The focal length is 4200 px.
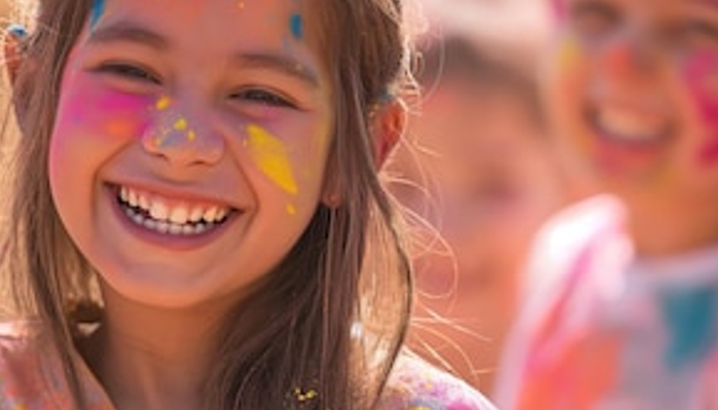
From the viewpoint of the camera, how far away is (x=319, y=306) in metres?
4.08

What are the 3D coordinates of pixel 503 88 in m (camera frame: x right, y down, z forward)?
(0.27, -0.22, 7.91)

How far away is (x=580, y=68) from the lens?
6.53m

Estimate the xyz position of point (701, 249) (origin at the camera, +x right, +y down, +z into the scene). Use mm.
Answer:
(531, 69, 6520)

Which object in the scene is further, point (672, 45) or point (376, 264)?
point (672, 45)

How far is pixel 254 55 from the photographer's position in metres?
3.97

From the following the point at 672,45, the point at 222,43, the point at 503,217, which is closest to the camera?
the point at 222,43

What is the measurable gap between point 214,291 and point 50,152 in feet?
0.71

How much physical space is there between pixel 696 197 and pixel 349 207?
98.3 inches

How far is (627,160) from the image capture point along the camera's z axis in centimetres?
654

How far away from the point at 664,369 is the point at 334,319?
2.32m

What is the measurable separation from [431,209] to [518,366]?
0.92 m

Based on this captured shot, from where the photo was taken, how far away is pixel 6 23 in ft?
15.1

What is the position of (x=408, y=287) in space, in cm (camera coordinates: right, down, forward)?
(5, 8, 409)

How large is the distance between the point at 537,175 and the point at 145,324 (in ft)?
12.8

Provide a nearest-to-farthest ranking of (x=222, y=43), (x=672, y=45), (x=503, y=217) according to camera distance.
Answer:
(x=222, y=43) < (x=672, y=45) < (x=503, y=217)

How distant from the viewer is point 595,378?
6.48 metres

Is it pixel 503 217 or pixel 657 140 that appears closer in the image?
pixel 657 140

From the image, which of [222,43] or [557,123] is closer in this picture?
[222,43]

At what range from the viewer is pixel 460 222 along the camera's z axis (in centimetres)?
780

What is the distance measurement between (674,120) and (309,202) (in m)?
2.44

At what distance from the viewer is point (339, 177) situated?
408 centimetres

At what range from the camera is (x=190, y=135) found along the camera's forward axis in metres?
3.92
